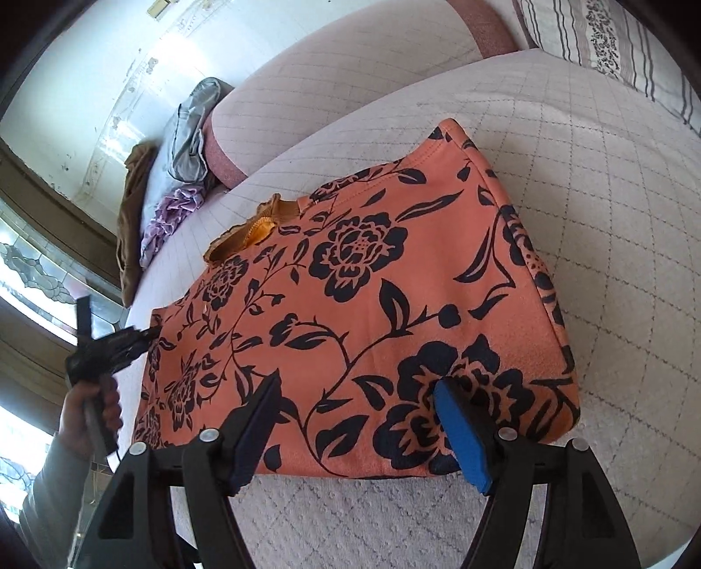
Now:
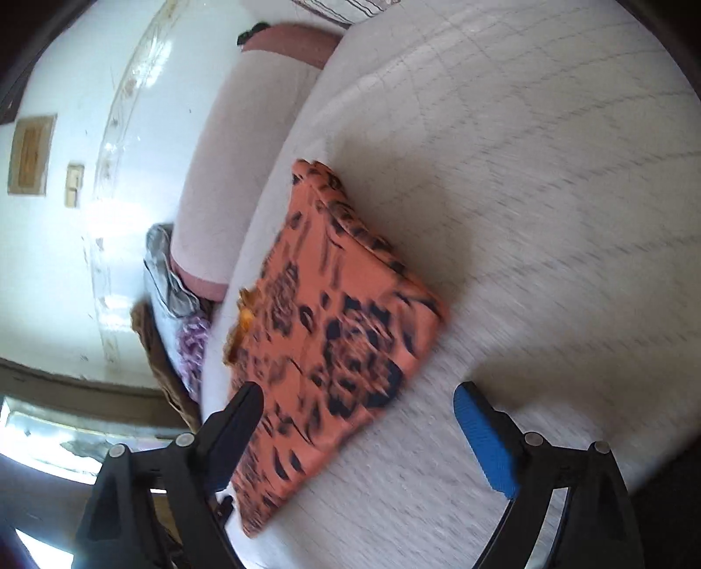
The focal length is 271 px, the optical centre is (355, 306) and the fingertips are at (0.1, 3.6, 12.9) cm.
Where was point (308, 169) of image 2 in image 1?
[464, 139]
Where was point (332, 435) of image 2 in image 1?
[359, 466]
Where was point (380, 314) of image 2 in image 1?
[520, 393]
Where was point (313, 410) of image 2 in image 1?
[346, 425]
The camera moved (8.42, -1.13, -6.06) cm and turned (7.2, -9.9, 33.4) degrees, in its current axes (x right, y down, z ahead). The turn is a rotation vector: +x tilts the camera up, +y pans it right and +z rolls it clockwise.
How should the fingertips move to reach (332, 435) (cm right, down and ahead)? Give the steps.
Same point in image 1: (359, 466)
Lens distortion: large, but it has little effect on this depth
Without the rotation = (359, 466) rotated by (-7.2, 9.9, -33.4) degrees = (517, 476)
Shift in x = 517 - 332 = 185 px
Pixels from centre = 517 - 355 = 162 px
Depth = (focal length · move right - pixels from centre · move ahead) / shift = (271 · 8.42 - 162 · (-6.06)) / 185 = (2281.82 - (-981.72)) / 185 = 3263.54 / 185 = 17.6 cm
Right of the camera ≈ -1.6 cm
Down from the camera ≈ 9.2 cm
Offset = (right, down, depth) - fingertips = (-1.6, 9.2, 17.6) - (0.1, 3.6, 12.9) = (-1.7, 5.6, 4.7) cm
Between the fingers? no
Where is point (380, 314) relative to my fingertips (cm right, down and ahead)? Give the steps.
Same point in image 1: (520, 393)
Lens distortion: too large to triangulate
Depth ≈ 14.4 cm
Right of the camera = (x - centre x) · depth / focal length = (380 - 355) · 14.4 / 271 = 1.3 cm
Down from the camera = (y - centre y) · depth / focal length = (314 - 306) · 14.4 / 271 = 0.4 cm
Offset = (right, down, depth) - fingertips = (1.3, 0.4, 14.4) - (0.1, 3.6, 12.9) = (1.2, -3.2, 1.5) cm
Between the fingers? no
